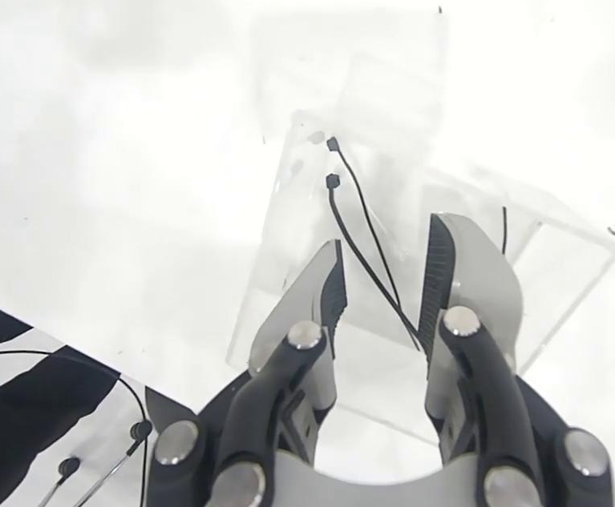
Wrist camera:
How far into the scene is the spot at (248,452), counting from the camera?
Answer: 6.9 cm.
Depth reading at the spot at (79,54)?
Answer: 14.6 cm.
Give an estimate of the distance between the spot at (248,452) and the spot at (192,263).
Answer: 11.6 cm.
